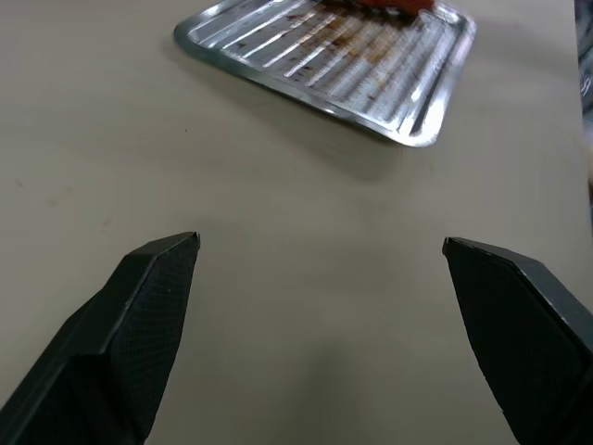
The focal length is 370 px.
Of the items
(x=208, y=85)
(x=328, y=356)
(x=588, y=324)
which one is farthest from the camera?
(x=208, y=85)

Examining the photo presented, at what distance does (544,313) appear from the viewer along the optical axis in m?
0.06

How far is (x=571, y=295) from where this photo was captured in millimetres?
66

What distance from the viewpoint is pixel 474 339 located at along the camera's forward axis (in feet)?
0.28

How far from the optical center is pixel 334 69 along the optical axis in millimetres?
229

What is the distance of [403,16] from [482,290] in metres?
0.29

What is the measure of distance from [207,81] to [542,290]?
0.612ft

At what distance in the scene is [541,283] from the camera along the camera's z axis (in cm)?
6.8

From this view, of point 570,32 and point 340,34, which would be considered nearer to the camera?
point 340,34

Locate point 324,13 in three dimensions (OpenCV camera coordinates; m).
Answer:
(0.021, -0.157, 0.270)

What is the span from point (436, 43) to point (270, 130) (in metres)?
0.18

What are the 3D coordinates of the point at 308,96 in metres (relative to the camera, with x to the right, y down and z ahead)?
(0.006, -0.071, 0.204)

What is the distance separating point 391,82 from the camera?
23.4 centimetres

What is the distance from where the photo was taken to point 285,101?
0.20 m

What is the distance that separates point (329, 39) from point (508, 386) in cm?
24.0

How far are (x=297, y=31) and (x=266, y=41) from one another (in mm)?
29

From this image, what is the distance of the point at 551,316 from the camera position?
6.2 cm

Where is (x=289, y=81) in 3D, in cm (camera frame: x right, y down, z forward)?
(-0.4, -8.2, 20.9)

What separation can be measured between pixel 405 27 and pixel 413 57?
45mm

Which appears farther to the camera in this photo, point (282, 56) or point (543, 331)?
point (282, 56)

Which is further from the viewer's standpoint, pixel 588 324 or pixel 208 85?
pixel 208 85

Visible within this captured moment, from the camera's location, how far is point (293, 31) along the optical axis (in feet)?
0.80

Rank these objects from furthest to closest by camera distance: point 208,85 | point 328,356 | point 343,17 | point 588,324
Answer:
1. point 343,17
2. point 208,85
3. point 328,356
4. point 588,324
